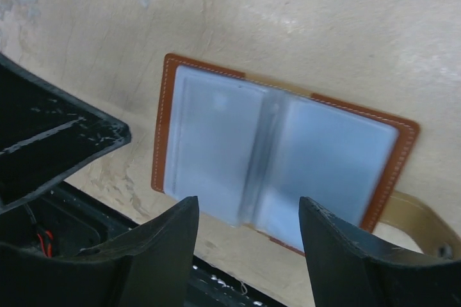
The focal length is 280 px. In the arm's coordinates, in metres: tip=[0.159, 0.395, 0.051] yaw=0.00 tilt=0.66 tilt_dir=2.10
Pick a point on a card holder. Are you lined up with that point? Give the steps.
Card holder: pixel (262, 143)
Spot straight below the gripper: (267, 186)
Error right in the picture ~ -0.002 m
Error up in the picture ~ 0.028 m
Picture right, in the arm's axes = (cos(yaw), sin(yaw)) = (cos(0.00), sin(0.00)) = (1.000, 0.000)
Picture up, in the arm's axes = (-sin(yaw), cos(yaw)) = (0.000, 1.000)
Move = error right * picture right + error up * picture up = -0.002 * (1.000, 0.000) + 0.028 * (0.000, 1.000) = (-0.002, 0.028) m
Target = tip + move = (0.159, 0.395) + (-0.002, 0.028) = (0.157, 0.423) m
Distance to move = sqrt((-0.002)**2 + 0.028**2) = 0.028 m
Lined up (within 0.02 m)? 0.028 >= 0.02, so no
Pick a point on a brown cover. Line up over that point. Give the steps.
Brown cover: pixel (407, 127)
Spot straight below the gripper: (267, 186)
Error right in the picture ~ 0.076 m
Error up in the picture ~ 0.041 m
Picture right, in the arm's axes = (cos(yaw), sin(yaw)) = (cos(0.00), sin(0.00)) = (1.000, 0.000)
Picture up, in the arm's axes = (-sin(yaw), cos(yaw)) = (0.000, 1.000)
Move = error right * picture right + error up * picture up = 0.076 * (1.000, 0.000) + 0.041 * (0.000, 1.000) = (0.076, 0.041) m
Target = tip + move = (0.159, 0.395) + (0.076, 0.041) = (0.235, 0.436) m
Distance to move = sqrt(0.076**2 + 0.041**2) = 0.086 m
Lined up already (within 0.02 m)? 0.086 >= 0.02, so no
